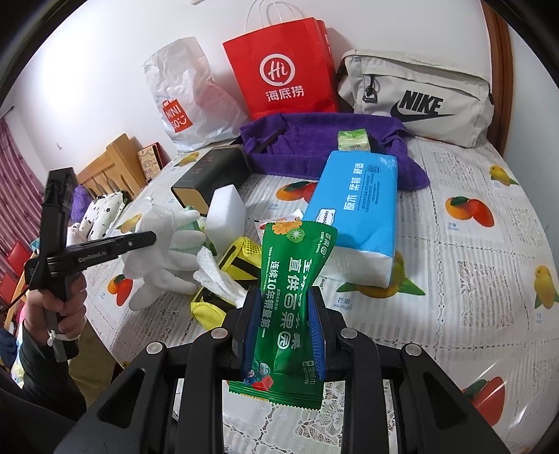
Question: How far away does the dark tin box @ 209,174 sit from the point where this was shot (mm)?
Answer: roughly 297 mm

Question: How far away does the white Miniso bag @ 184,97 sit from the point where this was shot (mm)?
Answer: roughly 404 mm

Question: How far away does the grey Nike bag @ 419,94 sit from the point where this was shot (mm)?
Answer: roughly 286 mm

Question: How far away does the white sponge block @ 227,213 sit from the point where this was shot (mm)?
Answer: roughly 243 mm

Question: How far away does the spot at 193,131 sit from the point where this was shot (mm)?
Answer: roughly 485 mm

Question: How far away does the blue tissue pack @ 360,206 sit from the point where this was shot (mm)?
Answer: roughly 183 mm

